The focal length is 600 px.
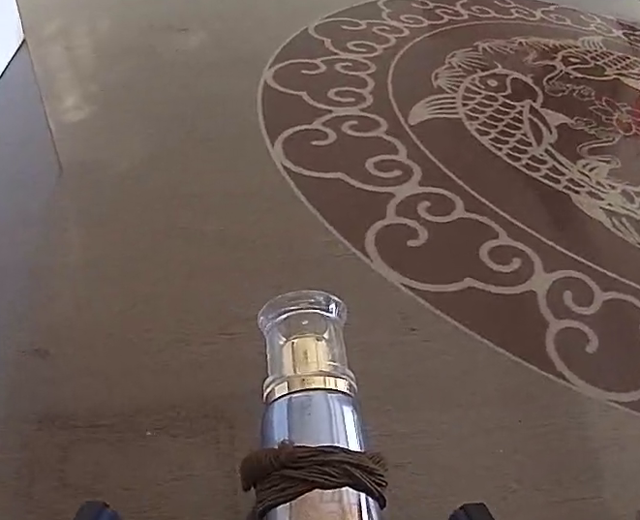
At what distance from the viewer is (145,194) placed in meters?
0.199

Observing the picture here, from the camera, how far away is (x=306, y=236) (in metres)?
0.186

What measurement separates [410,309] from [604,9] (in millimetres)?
366

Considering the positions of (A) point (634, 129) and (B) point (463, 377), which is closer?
(B) point (463, 377)

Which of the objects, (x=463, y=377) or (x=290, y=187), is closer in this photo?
(x=463, y=377)

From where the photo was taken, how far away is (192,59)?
0.275 metres

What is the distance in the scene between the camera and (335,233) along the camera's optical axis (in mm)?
187

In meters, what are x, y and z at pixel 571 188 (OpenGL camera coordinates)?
(0.097, 0.030, -0.216)

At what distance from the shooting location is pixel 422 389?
14.8 cm

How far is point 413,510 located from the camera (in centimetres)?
12.4

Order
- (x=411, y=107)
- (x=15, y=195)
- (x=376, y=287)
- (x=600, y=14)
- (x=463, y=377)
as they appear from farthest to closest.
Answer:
(x=600, y=14), (x=411, y=107), (x=15, y=195), (x=376, y=287), (x=463, y=377)

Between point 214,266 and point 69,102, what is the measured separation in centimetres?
13.2

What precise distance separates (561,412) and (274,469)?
86 millimetres

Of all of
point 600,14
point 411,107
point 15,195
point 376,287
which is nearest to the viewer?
point 376,287

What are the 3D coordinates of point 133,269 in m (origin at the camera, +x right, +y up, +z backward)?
(-0.056, -0.002, -0.173)

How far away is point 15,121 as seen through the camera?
0.237 metres

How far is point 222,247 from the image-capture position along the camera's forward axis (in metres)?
0.181

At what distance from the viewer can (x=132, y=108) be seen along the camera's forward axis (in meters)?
0.241

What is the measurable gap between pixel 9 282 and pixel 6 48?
7.05 inches

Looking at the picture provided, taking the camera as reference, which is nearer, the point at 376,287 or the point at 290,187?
the point at 376,287

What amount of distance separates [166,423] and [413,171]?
12.7 centimetres

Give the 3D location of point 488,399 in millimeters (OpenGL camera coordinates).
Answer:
(44, -35, -147)

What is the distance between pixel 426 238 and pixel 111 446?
0.113 m
